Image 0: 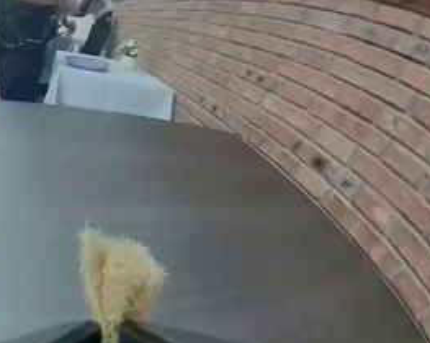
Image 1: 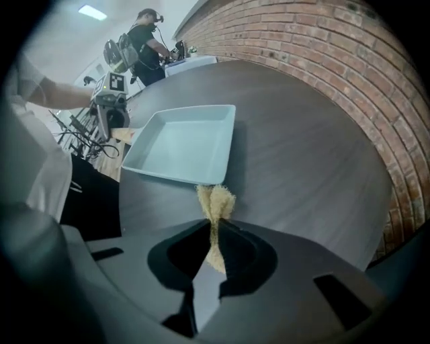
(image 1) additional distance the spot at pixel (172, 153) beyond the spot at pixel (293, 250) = 8.6 cm.
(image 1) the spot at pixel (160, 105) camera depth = 31.1 cm.
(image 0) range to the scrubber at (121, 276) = 10.1 cm.
